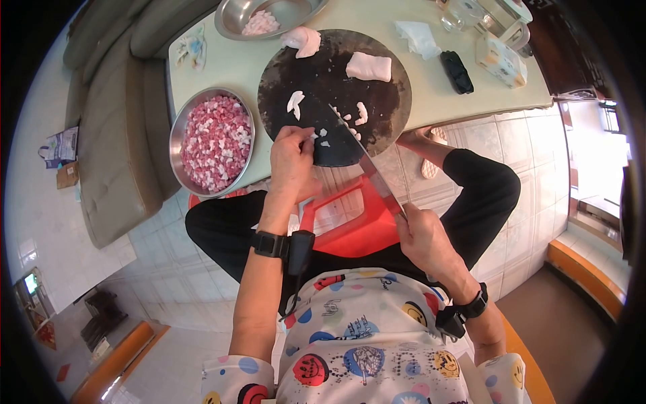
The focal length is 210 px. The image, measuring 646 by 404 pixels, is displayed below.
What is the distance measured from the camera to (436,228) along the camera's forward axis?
249mm

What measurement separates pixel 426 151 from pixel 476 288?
0.446m

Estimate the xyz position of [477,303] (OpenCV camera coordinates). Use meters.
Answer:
(0.234, 0.136, 0.222)

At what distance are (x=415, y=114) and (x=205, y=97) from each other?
504mm

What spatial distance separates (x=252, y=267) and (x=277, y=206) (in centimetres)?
10.1

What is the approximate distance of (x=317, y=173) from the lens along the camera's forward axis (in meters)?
0.904

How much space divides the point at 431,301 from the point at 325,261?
22.0 cm

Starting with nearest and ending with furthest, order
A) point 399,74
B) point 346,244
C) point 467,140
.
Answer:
point 399,74 → point 346,244 → point 467,140

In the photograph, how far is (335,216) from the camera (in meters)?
0.958

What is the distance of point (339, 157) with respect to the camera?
15.25 inches

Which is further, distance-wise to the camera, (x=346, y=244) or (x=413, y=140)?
(x=413, y=140)

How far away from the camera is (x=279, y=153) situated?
31.0 centimetres

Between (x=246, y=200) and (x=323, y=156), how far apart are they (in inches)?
8.58

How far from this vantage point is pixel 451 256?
9.39 inches

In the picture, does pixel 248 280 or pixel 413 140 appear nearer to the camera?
pixel 248 280

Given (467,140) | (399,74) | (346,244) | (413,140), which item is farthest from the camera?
(467,140)

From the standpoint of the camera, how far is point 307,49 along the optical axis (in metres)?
0.326

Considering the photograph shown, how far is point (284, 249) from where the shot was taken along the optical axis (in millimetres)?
313

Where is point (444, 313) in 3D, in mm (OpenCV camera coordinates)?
(189, 154, 249)

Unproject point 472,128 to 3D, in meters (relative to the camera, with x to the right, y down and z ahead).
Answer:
(0.738, -0.413, 0.748)

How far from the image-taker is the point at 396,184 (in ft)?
2.941

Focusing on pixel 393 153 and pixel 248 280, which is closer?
pixel 248 280

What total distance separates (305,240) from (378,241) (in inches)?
8.27
